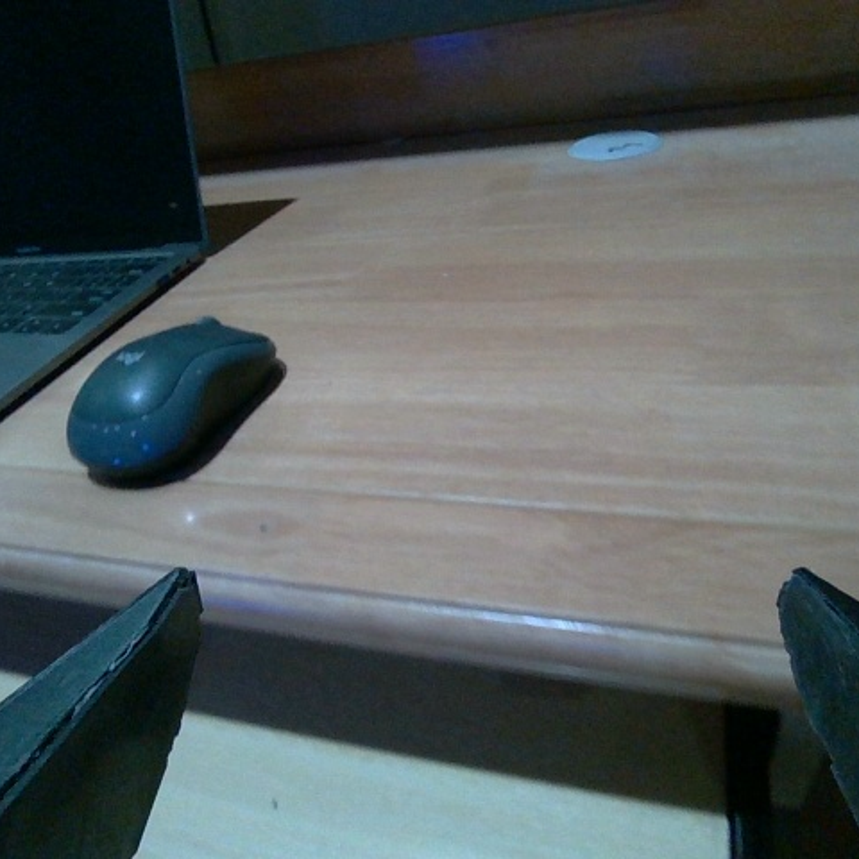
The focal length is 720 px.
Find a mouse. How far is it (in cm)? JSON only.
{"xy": [165, 392], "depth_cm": 26.3}
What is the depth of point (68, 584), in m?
0.24
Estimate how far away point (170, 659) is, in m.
0.09
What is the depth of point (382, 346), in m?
0.34
